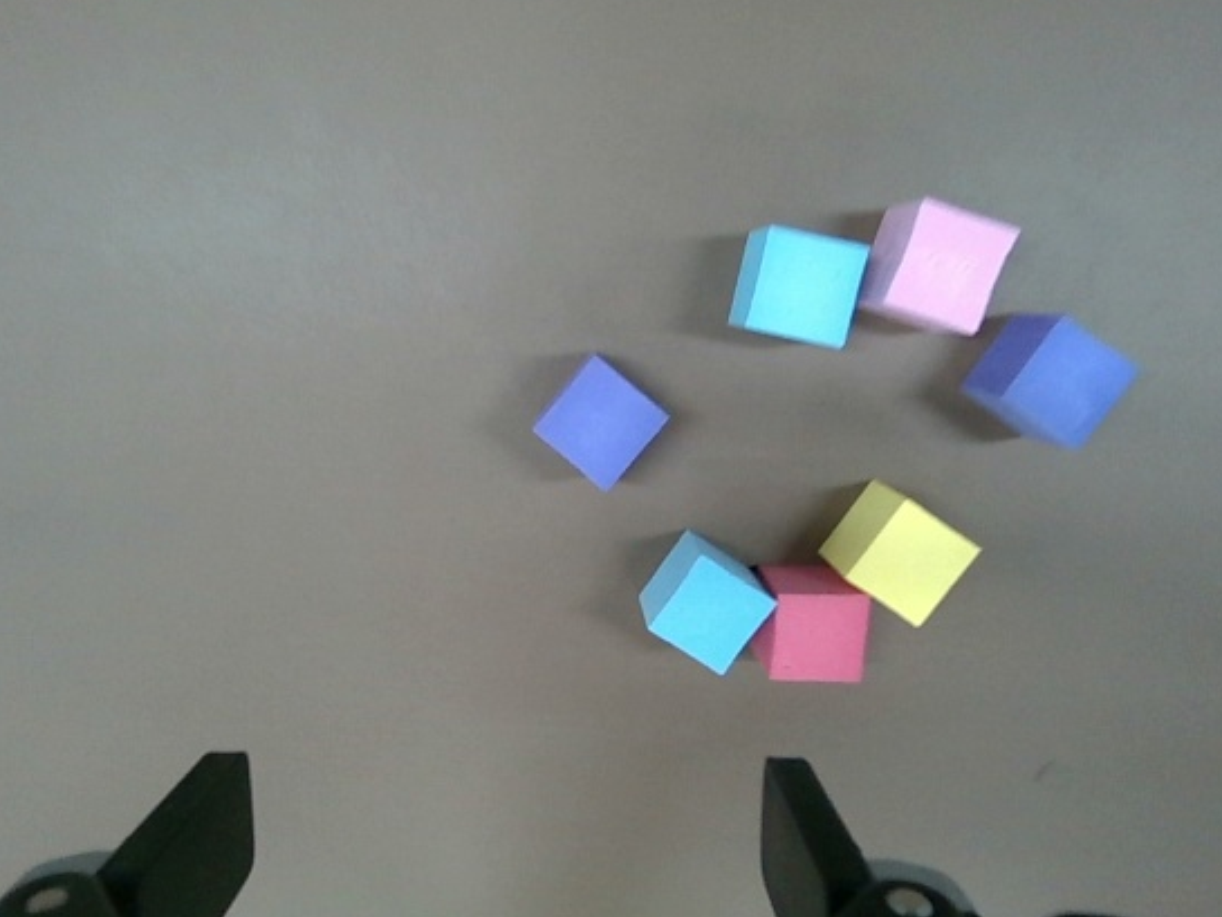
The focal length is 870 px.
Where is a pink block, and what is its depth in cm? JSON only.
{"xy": [940, 254], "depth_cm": 51.0}
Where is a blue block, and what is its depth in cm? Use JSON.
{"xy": [1050, 380], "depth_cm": 52.3}
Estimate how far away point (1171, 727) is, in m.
0.63
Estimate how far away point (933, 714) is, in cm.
63.0
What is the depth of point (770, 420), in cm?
59.0
